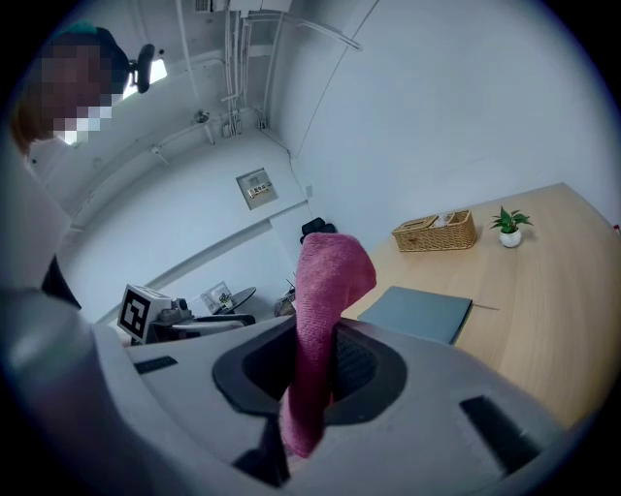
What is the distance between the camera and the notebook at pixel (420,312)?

0.246 meters

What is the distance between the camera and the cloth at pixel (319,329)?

0.083 meters

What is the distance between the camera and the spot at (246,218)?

2.049 meters

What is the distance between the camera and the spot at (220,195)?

1.931 meters

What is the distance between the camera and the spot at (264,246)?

2.165 meters

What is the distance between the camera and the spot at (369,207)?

1.394 meters

